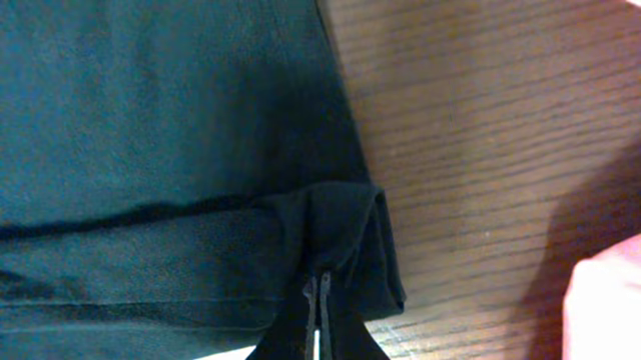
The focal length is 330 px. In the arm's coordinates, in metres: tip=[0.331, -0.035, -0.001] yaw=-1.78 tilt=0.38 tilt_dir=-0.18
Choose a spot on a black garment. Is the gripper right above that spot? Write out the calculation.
Black garment: pixel (185, 179)
Going straight down, the gripper lands at: (317, 282)
Offset right in the image ≈ -0.043 m
Offset up in the image ≈ 0.034 m
Image right, in the arm's axes = (cos(yaw), sin(yaw)) = (cos(-1.78), sin(-1.78)) = (-0.208, -0.978)
Image up, in the arm's axes = (-sin(yaw), cos(yaw)) = (0.978, -0.208)
Move = offset right · image right + offset up · image up = -0.043 · (-0.208, -0.978) + 0.034 · (0.978, -0.208) = (0.042, 0.035) m
Target = tip + move = (0.331, -0.035) + (0.042, 0.035) = (0.373, 0.000) m
Length of the move = √(0.042² + 0.035²) = 0.055 m
Lined up (within 0.02 m)? 0.055 ≥ 0.02, so no
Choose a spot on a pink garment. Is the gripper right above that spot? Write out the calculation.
Pink garment: pixel (602, 304)
Going straight down, the gripper lands at: (317, 282)
Offset right in the image ≈ 0.079 m
Offset up in the image ≈ 0.000 m
Image right, in the arm's axes = (cos(yaw), sin(yaw)) = (cos(-1.78), sin(-1.78)) = (-0.208, -0.978)
Image up, in the arm's axes = (-sin(yaw), cos(yaw)) = (0.978, -0.208)
Move = offset right · image right + offset up · image up = 0.079 · (-0.208, -0.978) + 0.000 · (0.978, -0.208) = (-0.016, -0.077) m
Target = tip + move = (0.331, -0.035) + (-0.016, -0.077) = (0.315, -0.112) m
Length of the move = √((-0.016)² + (-0.077)²) = 0.079 m
Lined up (within 0.02 m)? 0.079 ≥ 0.02, so no
